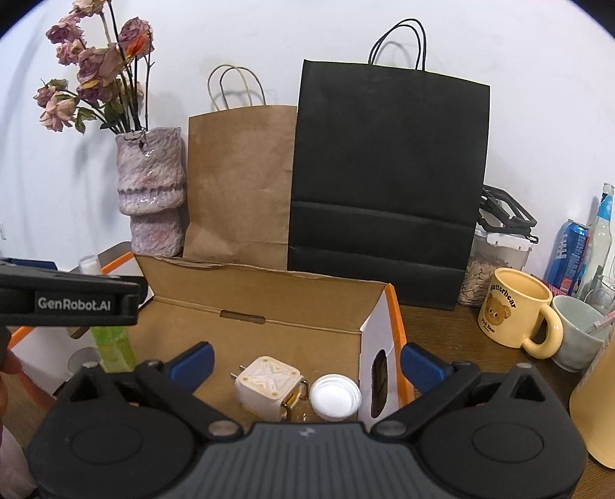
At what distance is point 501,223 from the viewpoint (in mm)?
339

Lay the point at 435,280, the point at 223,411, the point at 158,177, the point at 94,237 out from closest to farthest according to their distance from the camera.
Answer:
the point at 223,411 → the point at 435,280 → the point at 158,177 → the point at 94,237

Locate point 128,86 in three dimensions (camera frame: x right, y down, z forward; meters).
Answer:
(-0.312, -0.331, 0.336)

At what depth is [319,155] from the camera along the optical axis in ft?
1.139

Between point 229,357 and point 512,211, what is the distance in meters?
0.459

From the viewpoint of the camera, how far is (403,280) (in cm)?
38.7

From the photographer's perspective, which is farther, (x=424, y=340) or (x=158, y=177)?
(x=158, y=177)

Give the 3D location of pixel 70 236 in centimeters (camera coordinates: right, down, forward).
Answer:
(-75.0, -12.9, 65.9)

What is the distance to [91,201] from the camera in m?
0.587

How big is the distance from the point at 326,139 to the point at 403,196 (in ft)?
0.406

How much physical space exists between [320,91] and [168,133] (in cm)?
26.6

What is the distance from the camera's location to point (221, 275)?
32.6cm

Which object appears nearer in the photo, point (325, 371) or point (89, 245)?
point (325, 371)

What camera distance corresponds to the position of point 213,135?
41.8cm

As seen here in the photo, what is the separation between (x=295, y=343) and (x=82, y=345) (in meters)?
0.243

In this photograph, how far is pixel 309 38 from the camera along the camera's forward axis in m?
0.356

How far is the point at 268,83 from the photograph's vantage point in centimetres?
40.7

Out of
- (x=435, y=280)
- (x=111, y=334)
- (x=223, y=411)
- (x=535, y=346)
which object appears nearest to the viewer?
(x=111, y=334)

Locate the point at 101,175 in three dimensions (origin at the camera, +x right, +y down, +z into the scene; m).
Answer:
(-0.525, -0.259, 0.548)

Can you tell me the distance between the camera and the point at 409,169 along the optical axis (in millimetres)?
328

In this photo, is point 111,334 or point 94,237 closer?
point 111,334

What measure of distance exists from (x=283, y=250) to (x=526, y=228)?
1.249 feet

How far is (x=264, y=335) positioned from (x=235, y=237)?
0.660ft
